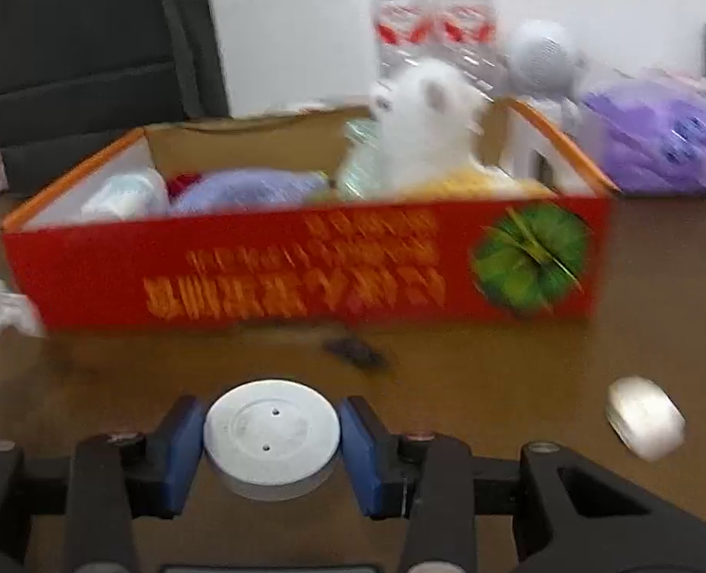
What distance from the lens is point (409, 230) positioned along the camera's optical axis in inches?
10.18

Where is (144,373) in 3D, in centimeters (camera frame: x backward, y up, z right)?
(-26.9, -4.4, -10.3)

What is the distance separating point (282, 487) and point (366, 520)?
8.3cm

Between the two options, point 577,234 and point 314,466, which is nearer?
point 314,466

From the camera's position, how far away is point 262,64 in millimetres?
598

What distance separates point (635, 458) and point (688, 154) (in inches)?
12.03

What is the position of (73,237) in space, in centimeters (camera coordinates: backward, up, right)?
(-26.9, 2.5, -14.3)

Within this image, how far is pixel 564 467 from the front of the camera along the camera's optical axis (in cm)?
8.5

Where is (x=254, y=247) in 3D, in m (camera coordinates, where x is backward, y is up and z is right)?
(-0.267, 0.018, -0.047)

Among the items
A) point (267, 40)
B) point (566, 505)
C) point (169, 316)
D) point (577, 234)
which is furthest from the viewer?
point (267, 40)

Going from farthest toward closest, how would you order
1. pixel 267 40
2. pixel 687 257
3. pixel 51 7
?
pixel 267 40
pixel 51 7
pixel 687 257

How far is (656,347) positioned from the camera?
0.25 m

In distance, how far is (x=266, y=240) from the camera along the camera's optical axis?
0.27 m

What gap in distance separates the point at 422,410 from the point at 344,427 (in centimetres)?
11.6

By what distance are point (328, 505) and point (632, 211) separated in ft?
1.07

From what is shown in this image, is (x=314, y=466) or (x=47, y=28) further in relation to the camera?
(x=47, y=28)

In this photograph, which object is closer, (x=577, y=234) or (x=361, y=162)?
(x=577, y=234)

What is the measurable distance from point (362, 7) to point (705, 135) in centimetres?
36.8

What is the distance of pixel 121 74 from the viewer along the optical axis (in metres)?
0.50

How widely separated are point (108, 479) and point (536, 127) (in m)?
0.37

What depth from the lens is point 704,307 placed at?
27.8cm

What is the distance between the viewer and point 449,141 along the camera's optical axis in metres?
0.29

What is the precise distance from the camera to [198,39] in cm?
54.3
